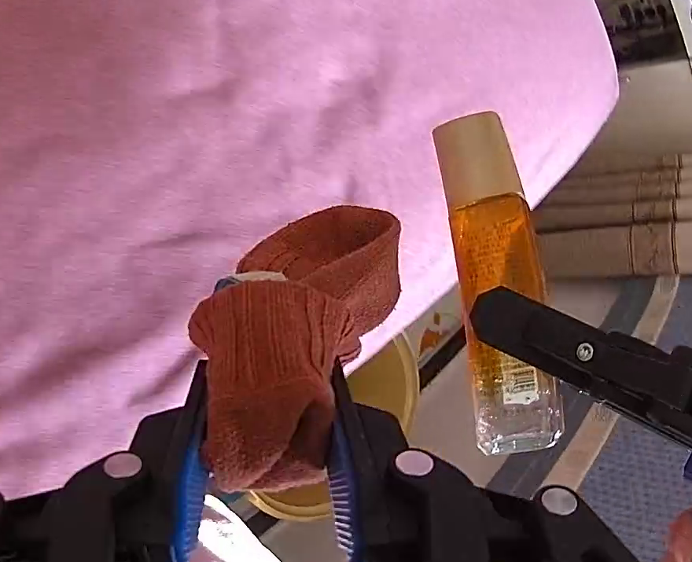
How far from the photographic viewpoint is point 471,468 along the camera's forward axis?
755 millimetres

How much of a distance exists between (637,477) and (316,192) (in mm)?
630

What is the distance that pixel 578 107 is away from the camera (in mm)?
447

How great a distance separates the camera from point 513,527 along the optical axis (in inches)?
2.74

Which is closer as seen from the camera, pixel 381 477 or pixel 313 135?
pixel 381 477

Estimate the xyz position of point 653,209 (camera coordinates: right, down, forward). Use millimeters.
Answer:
(706, -147, 926)

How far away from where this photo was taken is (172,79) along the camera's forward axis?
20.9cm

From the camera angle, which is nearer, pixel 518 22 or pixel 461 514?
pixel 461 514

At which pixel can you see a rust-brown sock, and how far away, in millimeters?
[282,367], 102 millimeters

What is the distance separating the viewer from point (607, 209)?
1.02m

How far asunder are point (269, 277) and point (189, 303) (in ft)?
0.38

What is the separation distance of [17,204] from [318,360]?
15.4 cm

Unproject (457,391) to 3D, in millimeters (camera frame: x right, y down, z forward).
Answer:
(235, 228, 969)

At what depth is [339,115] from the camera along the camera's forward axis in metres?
0.27

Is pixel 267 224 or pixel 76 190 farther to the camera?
pixel 267 224

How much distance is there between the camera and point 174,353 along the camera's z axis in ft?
0.69

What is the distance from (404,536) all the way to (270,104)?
0.22 metres

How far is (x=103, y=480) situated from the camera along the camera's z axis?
6.6 cm
